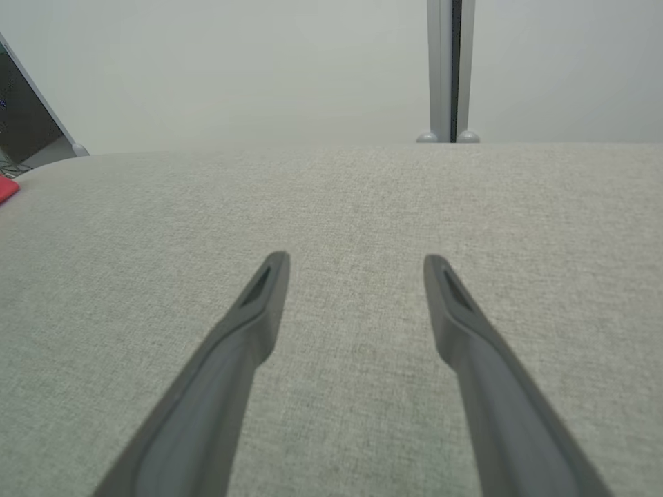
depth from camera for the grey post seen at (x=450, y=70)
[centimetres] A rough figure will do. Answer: about 52 cm
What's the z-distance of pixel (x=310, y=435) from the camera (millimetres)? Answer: about 135 mm
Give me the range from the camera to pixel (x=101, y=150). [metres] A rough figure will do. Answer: about 0.96 m
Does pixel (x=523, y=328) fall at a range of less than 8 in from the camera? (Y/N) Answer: Y
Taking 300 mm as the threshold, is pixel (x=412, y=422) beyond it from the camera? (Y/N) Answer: N
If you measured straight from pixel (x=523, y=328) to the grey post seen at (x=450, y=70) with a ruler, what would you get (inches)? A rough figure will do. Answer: about 20 in
